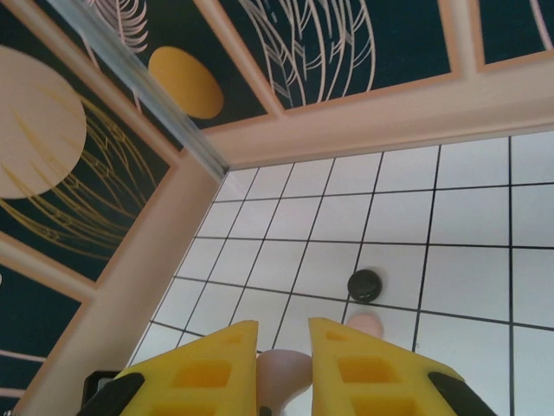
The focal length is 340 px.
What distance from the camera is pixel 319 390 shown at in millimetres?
63

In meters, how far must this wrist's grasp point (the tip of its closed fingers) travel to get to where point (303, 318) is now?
0.448

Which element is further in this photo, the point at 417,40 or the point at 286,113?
the point at 286,113

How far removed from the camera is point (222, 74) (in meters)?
0.675

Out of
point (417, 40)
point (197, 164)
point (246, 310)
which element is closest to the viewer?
point (417, 40)

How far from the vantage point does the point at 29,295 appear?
585 millimetres

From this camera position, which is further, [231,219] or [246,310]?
[231,219]

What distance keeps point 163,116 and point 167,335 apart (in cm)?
48.5

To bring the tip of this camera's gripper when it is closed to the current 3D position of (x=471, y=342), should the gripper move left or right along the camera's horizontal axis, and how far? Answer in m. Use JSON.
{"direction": "right", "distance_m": 0.222}

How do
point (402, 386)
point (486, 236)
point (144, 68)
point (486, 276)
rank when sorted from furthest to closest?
point (144, 68) → point (486, 236) → point (486, 276) → point (402, 386)

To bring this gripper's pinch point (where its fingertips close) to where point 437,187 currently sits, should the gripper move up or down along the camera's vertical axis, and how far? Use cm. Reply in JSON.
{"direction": "up", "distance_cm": 7.2}

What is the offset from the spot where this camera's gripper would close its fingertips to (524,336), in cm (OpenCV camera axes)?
(26.8, 10.2, 27.6)

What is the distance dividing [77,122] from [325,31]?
1.605 feet

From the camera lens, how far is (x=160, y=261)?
0.783m

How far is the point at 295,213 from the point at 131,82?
455 mm

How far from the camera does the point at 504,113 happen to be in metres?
0.533

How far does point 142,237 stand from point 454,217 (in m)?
0.616

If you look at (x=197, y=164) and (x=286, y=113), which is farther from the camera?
(x=197, y=164)

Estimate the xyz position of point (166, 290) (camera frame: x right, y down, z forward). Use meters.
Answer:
(-0.233, 0.168, 0.723)

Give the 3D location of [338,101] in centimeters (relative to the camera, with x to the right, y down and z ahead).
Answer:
(11.4, -20.3, 63.2)

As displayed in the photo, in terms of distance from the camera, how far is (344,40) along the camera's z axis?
530mm

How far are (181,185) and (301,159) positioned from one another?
307 millimetres

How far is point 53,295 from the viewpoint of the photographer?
0.613 metres

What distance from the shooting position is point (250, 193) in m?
0.777

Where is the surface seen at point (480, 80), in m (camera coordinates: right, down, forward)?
(0.305, -0.196, 0.506)

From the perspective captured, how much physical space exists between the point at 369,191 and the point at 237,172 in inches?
14.52

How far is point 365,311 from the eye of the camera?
476 millimetres
